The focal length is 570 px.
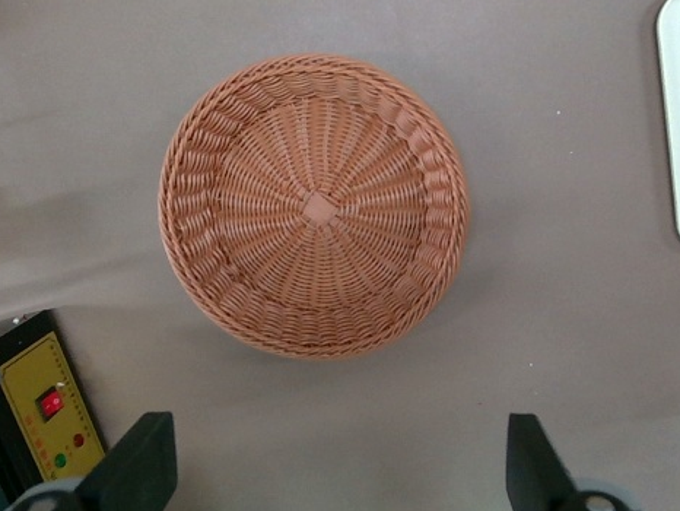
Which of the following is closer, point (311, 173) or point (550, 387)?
point (311, 173)

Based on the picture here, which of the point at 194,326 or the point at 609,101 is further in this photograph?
the point at 194,326

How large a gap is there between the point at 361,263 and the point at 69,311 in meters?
0.328

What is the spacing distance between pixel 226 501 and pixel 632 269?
1.777 feet

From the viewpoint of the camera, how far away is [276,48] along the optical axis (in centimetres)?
55.8

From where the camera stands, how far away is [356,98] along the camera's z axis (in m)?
0.543

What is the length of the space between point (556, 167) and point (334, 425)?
1.245ft

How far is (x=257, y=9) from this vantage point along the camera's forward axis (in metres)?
0.550

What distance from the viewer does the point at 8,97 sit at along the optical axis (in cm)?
59.2

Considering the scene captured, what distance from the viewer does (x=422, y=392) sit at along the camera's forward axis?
642 millimetres

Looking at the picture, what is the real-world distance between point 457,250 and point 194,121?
0.893 feet

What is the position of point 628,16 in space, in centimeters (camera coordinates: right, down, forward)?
(28.1, -23.3, 52.2)

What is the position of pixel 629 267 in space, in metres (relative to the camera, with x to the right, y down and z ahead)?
(0.313, 0.014, 0.586)

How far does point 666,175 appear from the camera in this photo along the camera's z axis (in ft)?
1.832

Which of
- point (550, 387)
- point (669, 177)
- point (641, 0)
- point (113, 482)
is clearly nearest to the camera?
point (113, 482)

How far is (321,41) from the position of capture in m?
0.553

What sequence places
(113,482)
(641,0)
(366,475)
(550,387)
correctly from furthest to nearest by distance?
(366,475), (550,387), (641,0), (113,482)

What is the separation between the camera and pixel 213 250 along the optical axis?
594 millimetres

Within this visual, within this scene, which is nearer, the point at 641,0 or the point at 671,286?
the point at 641,0

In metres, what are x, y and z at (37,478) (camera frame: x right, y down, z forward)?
(-0.285, 0.210, 0.563)

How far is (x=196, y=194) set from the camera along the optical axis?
574 mm

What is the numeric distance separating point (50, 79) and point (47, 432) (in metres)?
0.352

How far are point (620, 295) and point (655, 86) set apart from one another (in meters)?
0.221
